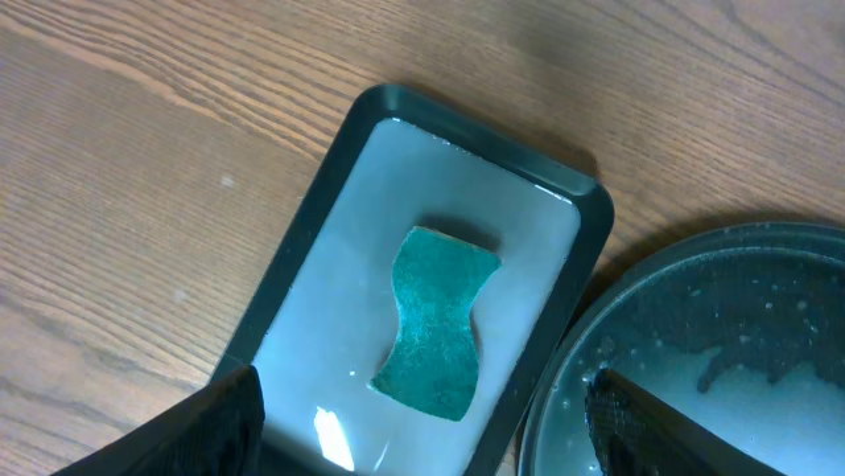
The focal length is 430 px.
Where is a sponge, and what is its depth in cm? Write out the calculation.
Pixel: (427, 377)
Endpoints: (418, 409), (451, 237)
Apparent size = sqrt((451 - 418)^2 + (409 - 237)^2) = 175 px
True size ≈ 11.2 cm
Distance from the camera = focal length * true size / apparent size = 430 * 11.2 / 175 = 27.5 cm
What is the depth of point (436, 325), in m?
0.278
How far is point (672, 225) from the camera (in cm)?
31.2
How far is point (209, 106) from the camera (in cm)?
32.7
